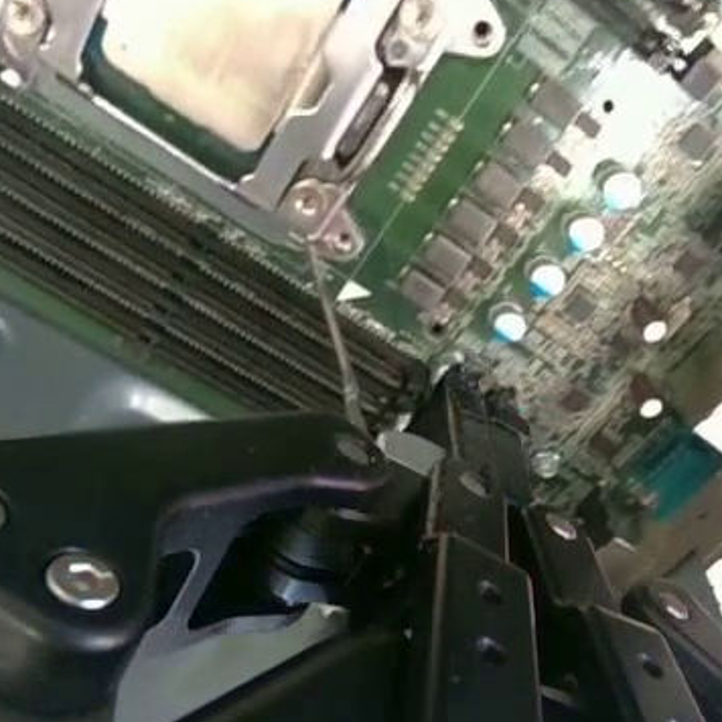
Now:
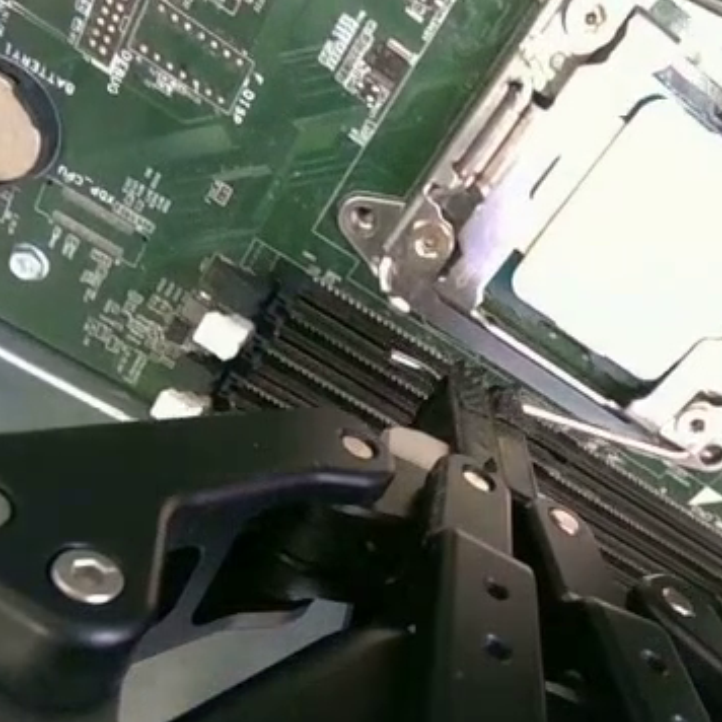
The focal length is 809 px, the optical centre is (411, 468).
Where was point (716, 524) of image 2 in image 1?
[368, 322]
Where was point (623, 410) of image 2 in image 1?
[236, 188]
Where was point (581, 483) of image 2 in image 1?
[231, 277]
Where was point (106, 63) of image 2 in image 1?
out of view
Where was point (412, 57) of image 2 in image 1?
out of view
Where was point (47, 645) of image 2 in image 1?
on the gripper
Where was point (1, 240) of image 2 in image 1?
out of view
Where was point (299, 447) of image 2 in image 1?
on the gripper
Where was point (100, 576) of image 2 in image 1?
on the gripper
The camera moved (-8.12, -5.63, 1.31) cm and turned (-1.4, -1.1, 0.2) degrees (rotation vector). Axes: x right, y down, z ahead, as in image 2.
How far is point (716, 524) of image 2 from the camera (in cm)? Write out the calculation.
Match in image 1: (368, 322)
Lens distortion: small
Corrected for the turn = (368, 322) rotated by (1.4, 1.1, -0.2) degrees = (383, 302)
Disparity in x = 383 - 716 = -333 px
Pixels from centre = 383 - 411 = -28 px
Depth = (focal length · move right - pixels from centre · move ahead) / disparity = (809 · (-8.12) - (-28) · 1.31) / (-333) = (-6569.08 - (-36.68)) / (-333) = -6532.4 / (-333) = 19.6 cm
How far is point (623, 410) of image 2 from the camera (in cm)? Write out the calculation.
Match in image 1: (236, 188)
Lens distortion: small
Corrected for the turn = (236, 188) rotated by (1.4, 1.1, -0.2) degrees = (250, 167)
Disparity in x = 250 - 623 = -373 px
Pixels from centre = 250 - 411 = -161 px
Depth = (focal length · move right - pixels from centre · move ahead) / disparity = (809 · (-8.12) - (-161) · 1.31) / (-373) = (-6569.08 - (-210.91)) / (-373) = -6358.17 / (-373) = 17.0 cm
